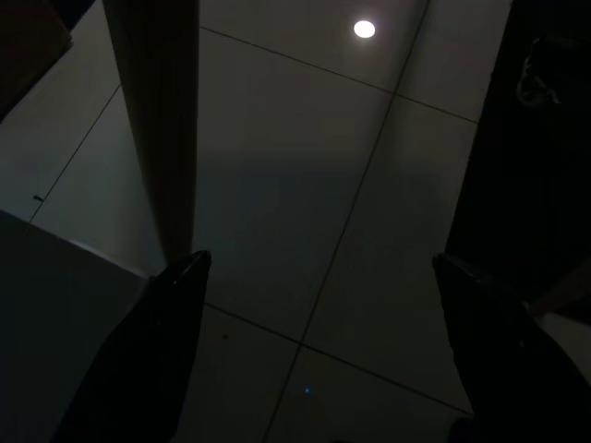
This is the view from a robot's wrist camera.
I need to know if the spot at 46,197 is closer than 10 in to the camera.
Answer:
Nope.
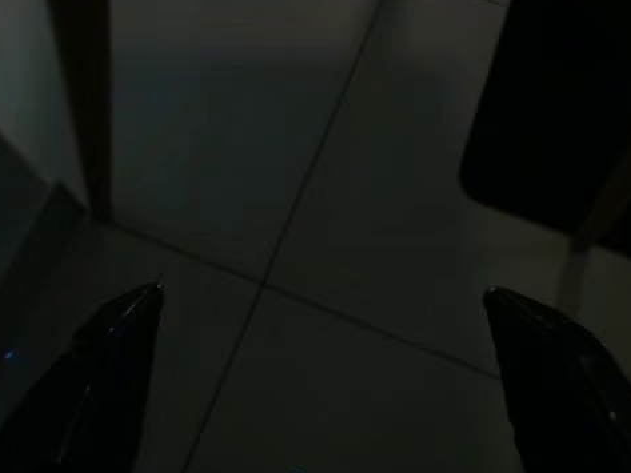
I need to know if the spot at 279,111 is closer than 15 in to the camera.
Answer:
Nope.
